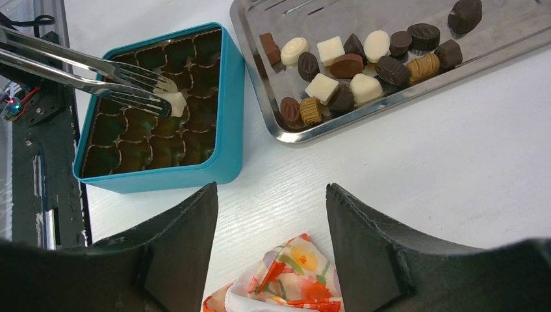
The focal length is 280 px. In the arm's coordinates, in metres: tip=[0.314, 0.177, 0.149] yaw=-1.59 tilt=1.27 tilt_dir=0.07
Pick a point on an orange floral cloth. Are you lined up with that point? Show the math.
Orange floral cloth: pixel (295, 279)
Where the gripper would land if lowered vertically: (310, 224)
Offset right in the picture ≈ -0.013 m
Offset up in the picture ≈ -0.050 m
Picture right, in the arm's axes = (cos(yaw), sin(yaw)) = (cos(-1.59), sin(-1.59)) = (-0.019, -1.000)
Picture up, in the arm's axes = (-sin(yaw), cos(yaw)) = (1.000, -0.019)
Move = offset right × picture right + offset up × picture up = -0.013 × (-0.019, -1.000) + (-0.050) × (1.000, -0.019) = (-0.050, 0.014) m
Target = tip + move = (0.314, 0.177) + (-0.050, 0.014) = (0.264, 0.191) m
Distance to move = √((-0.050)² + 0.014²) = 0.052 m
Lined up (within 0.02 m)? 0.052 ≥ 0.02, so no
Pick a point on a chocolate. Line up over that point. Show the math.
Chocolate: pixel (465, 14)
Where the gripper would land if lowered vertically: (310, 224)
Offset right in the picture ≈ 0.175 m
Offset up in the picture ≈ 0.205 m
Picture right, in the arm's axes = (cos(yaw), sin(yaw)) = (cos(-1.59), sin(-1.59)) = (-0.019, -1.000)
Picture up, in the arm's axes = (-sin(yaw), cos(yaw)) = (1.000, -0.019)
Move = offset right × picture right + offset up × picture up = 0.175 × (-0.019, -1.000) + 0.205 × (1.000, -0.019) = (0.202, -0.179) m
Target = tip + move = (0.314, 0.177) + (0.202, -0.179) = (0.516, -0.002) m
Distance to move = √(0.202² + (-0.179)²) = 0.270 m
Lined up before the move (within 0.02 m)? 0.270 ≥ 0.02, so no
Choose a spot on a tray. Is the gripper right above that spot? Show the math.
Tray: pixel (511, 32)
Where the gripper would land if lowered vertically: (310, 224)
Offset right in the picture ≈ 0.216 m
Offset up in the picture ≈ 0.184 m
Picture right, in the arm's axes = (cos(yaw), sin(yaw)) = (cos(-1.59), sin(-1.59)) = (-0.019, -1.000)
Picture up, in the arm's axes = (-sin(yaw), cos(yaw)) = (1.000, -0.019)
Move = offset right × picture right + offset up × picture up = 0.216 × (-0.019, -1.000) + 0.184 × (1.000, -0.019) = (0.180, -0.219) m
Target = tip + move = (0.314, 0.177) + (0.180, -0.219) = (0.494, -0.042) m
Distance to move = √(0.180² + (-0.219)²) = 0.283 m
Lined up (within 0.02 m)? 0.283 ≥ 0.02, so no
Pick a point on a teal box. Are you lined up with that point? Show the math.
Teal box: pixel (219, 170)
Where the gripper would land if lowered vertically: (310, 224)
Offset right in the picture ≈ -0.084 m
Offset up in the picture ≈ 0.051 m
Picture right, in the arm's axes = (cos(yaw), sin(yaw)) = (cos(-1.59), sin(-1.59)) = (-0.019, -1.000)
Picture up, in the arm's axes = (-sin(yaw), cos(yaw)) = (1.000, -0.019)
Move = offset right × picture right + offset up × picture up = -0.084 × (-0.019, -1.000) + 0.051 × (1.000, -0.019) = (0.053, 0.083) m
Target = tip + move = (0.314, 0.177) + (0.053, 0.083) = (0.367, 0.260) m
Distance to move = √(0.053² + 0.083²) = 0.098 m
Lined up (within 0.02 m)? 0.098 ≥ 0.02, so no
